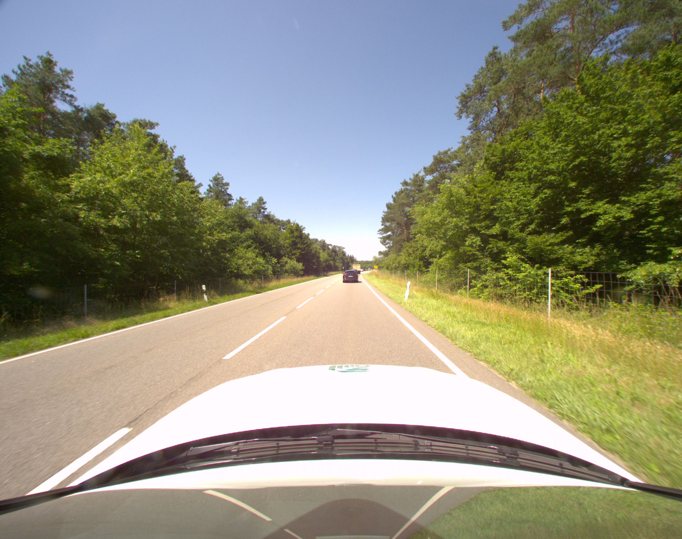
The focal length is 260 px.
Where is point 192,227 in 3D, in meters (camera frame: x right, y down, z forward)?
(-10.78, -2.79, 17.90)

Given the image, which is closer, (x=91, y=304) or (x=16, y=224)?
(x=16, y=224)

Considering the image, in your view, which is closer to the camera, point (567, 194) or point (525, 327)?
point (525, 327)

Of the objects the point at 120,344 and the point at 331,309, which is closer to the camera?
the point at 120,344

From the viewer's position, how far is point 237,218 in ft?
128

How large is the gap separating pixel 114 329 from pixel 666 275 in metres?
17.0

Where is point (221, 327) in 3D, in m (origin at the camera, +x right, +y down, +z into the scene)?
(-3.39, 1.61, 6.97)

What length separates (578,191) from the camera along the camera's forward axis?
38.1 feet

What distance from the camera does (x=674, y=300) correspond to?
35.2 ft

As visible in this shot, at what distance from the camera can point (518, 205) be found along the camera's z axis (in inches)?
481

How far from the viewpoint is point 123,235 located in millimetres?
15712

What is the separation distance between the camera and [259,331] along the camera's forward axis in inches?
247

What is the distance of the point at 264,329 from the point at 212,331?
1.28 meters

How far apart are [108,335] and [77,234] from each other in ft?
29.8

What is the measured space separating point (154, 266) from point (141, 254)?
150 cm

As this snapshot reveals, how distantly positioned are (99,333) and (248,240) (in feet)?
106

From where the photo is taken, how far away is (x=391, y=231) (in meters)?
56.9

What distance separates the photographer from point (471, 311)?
859 centimetres

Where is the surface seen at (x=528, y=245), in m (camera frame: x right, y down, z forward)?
(8.22, -1.00, 11.50)

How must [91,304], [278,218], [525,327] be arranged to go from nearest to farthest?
[525,327] < [91,304] < [278,218]

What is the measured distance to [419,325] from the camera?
6804 mm

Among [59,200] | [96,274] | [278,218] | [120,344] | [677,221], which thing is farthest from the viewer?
[278,218]

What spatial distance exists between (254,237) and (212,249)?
11.9 metres
